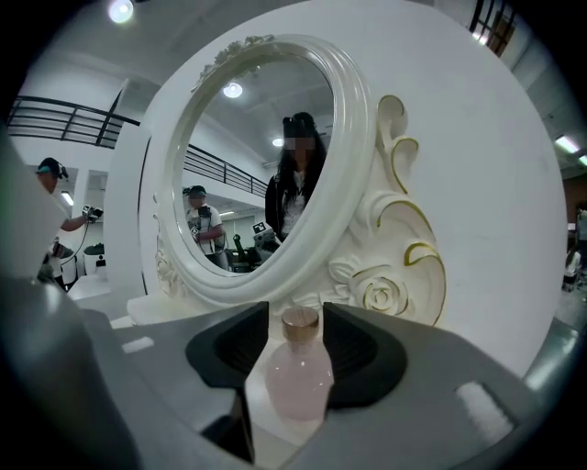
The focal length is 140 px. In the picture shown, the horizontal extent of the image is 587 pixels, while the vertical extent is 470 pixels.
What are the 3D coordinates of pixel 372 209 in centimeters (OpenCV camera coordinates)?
(7.9, -2.3, 12.7)

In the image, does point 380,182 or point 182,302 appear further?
point 182,302

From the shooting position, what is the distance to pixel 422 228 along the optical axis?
108 mm

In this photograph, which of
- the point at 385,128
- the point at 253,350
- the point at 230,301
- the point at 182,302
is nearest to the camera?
the point at 253,350

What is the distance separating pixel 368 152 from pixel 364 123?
3.6cm

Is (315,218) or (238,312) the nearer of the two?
(238,312)

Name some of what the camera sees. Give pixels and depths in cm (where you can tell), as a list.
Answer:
- small bottle (300,372)
- mirror (276,249)
- carved rosette (384,295): 11.5 cm

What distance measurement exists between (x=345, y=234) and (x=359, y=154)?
0.278 ft

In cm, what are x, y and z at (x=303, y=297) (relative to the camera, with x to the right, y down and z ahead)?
(1.1, 8.1, 16.4)

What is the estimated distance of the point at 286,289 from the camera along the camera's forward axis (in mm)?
160

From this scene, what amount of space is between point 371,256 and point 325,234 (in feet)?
0.176

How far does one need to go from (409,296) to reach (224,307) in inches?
10.11

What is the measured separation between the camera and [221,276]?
23.1 centimetres

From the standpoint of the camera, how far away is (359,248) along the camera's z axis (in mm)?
135

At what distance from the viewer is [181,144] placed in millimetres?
316

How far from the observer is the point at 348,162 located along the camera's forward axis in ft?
0.421

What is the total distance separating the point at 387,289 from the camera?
4.55 inches

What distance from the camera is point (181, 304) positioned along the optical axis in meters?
0.269
